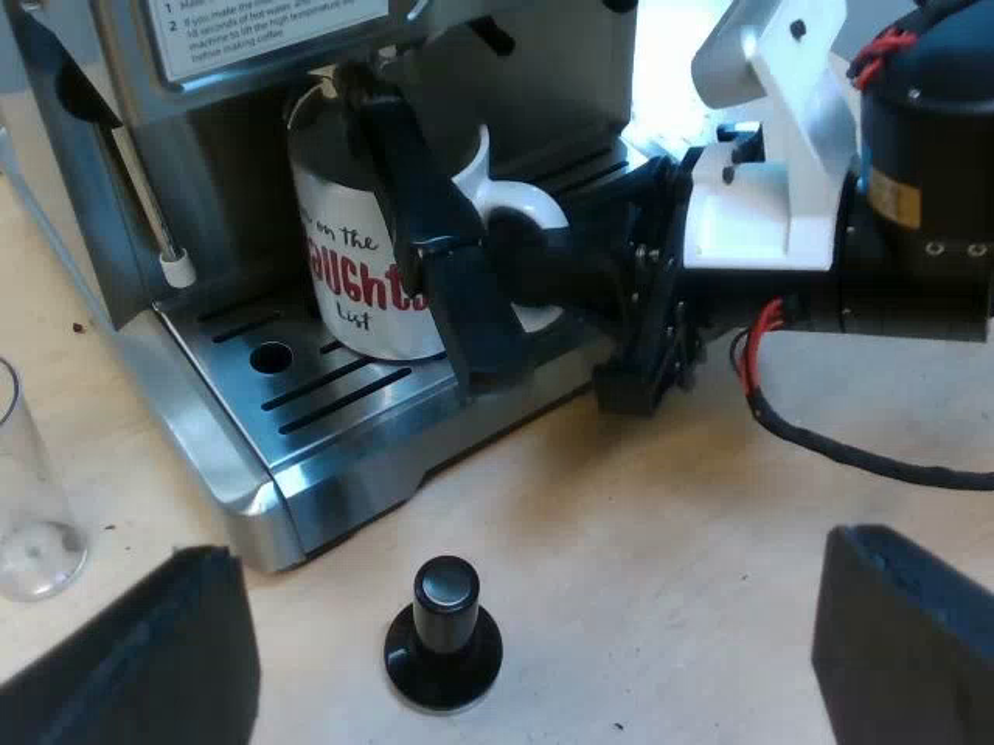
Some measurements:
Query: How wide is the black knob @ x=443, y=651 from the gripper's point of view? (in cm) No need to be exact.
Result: 5 cm
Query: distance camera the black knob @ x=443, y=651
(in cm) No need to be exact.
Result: 38 cm
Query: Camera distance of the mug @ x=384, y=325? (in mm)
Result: 406 mm
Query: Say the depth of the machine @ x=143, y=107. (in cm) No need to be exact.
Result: 25 cm
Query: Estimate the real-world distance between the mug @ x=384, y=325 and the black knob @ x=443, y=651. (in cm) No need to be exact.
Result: 14 cm
